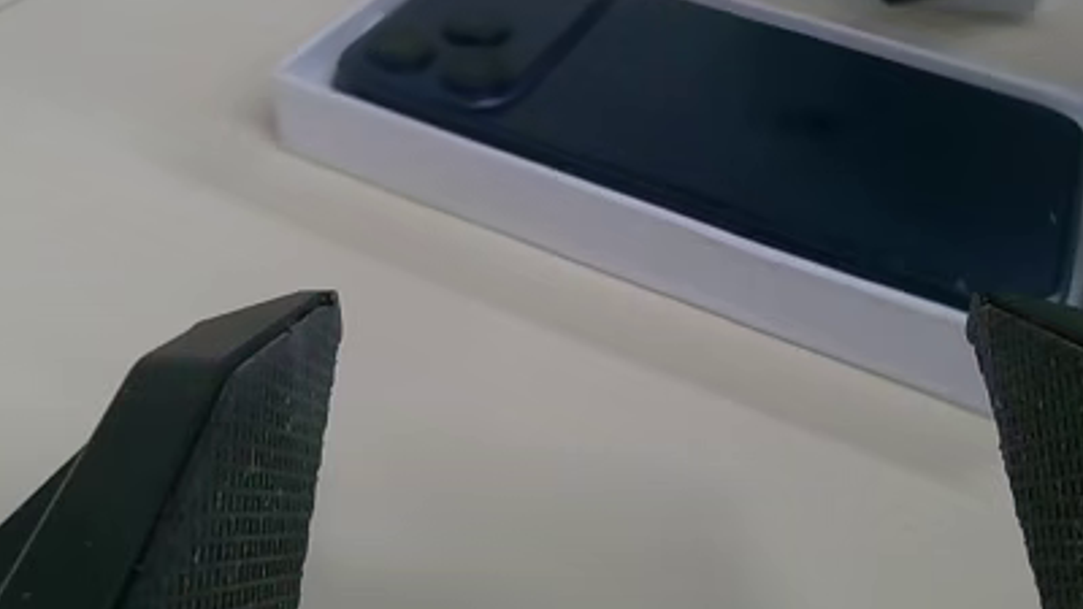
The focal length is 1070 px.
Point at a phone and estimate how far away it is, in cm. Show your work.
Position in the image: (615, 52)
Edges: (386, 19), (1081, 230)
Size in pixels = √((1081 − 386)² + (230 − 19)²) = 726 px
Physical size ≈ 15.5 cm
Depth = focal length × physical size ÷ size in pixels = 1070 × 15.5 ÷ 726 = 22.8 cm
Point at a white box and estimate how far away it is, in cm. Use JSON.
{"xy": [878, 328], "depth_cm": 19.5}
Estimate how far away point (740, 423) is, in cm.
19.1
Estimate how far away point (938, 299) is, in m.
0.193
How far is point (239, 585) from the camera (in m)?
0.075
